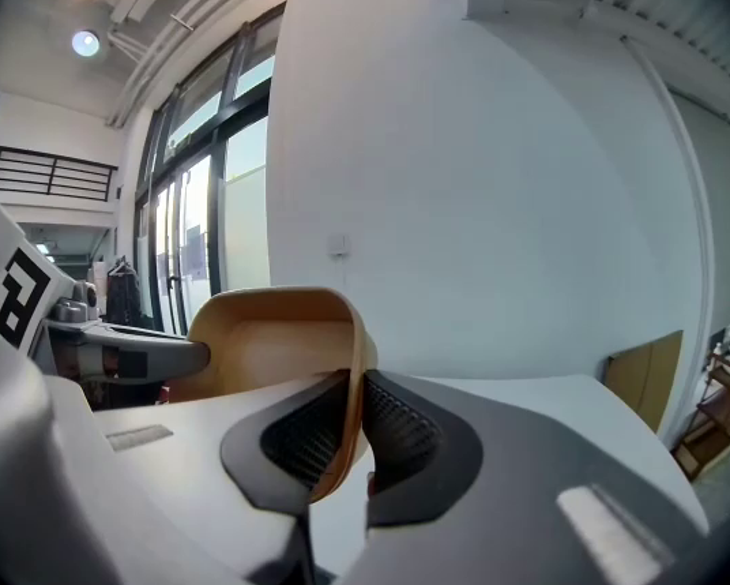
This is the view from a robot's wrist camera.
* **point-to-point distance the container @ <274, 342>–the point at <465, 248>:** 67.4 cm.
* **depth at the container @ <274, 342>:** 16.0 cm.
* **distance from camera to the point at <232, 353>:** 16.9 cm.
* **shallower of the point at <386, 368> and the point at <465, 248>:** The point at <465, 248>.
* **estimated depth of the point at <335, 327>:** 14.7 cm.
